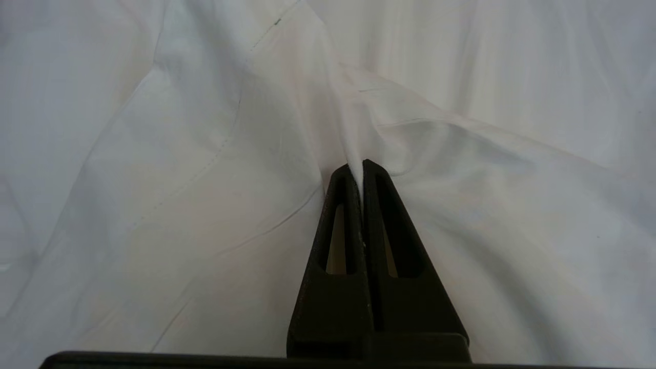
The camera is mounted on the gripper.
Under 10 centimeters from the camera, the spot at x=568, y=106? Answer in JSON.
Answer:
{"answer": false}
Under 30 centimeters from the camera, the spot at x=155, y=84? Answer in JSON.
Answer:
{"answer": true}
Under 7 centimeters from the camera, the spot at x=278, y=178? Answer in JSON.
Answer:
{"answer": false}
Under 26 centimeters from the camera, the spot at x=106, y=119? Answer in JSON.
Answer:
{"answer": true}
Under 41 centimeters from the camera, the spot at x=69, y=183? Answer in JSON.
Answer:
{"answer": true}
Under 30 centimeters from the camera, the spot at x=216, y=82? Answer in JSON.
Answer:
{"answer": true}
